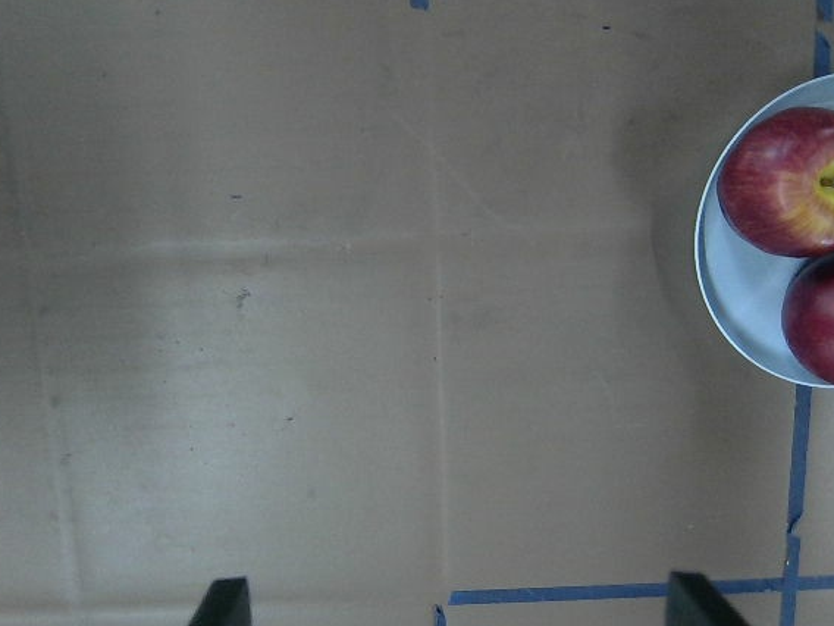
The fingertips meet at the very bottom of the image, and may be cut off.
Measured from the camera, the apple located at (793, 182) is 34 centimetres away.
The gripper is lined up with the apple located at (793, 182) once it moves 18 centimetres right and 12 centimetres up.
